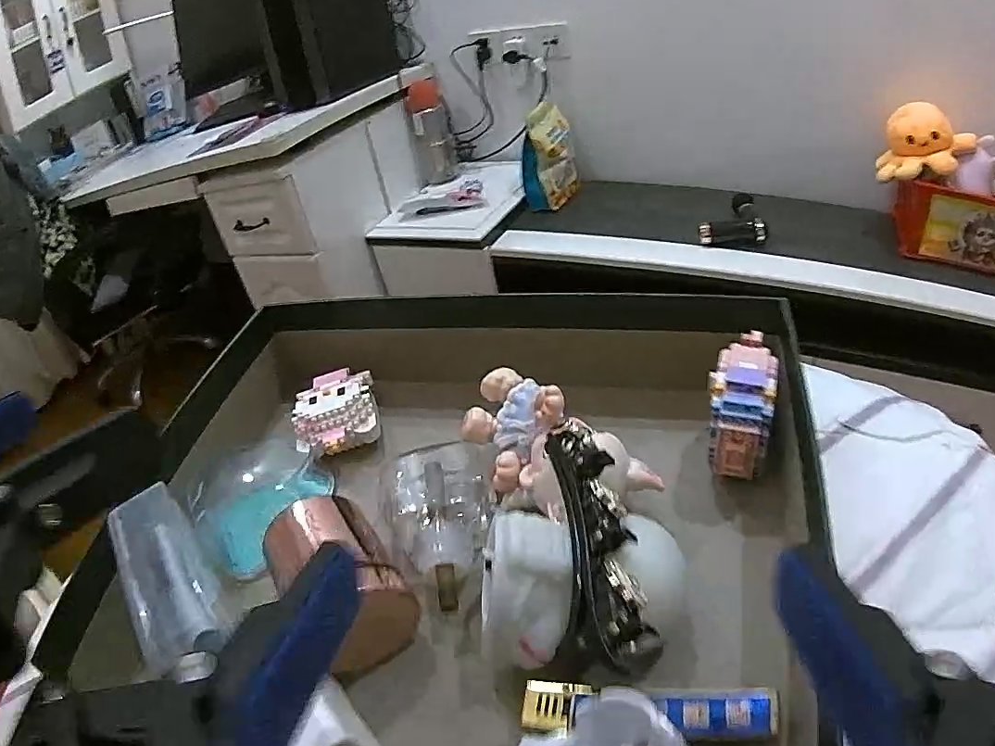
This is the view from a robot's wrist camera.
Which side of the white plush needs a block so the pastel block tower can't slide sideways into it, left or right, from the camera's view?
right
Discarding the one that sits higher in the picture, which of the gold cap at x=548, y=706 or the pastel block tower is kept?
the gold cap
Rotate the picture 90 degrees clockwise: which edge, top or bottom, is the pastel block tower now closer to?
bottom
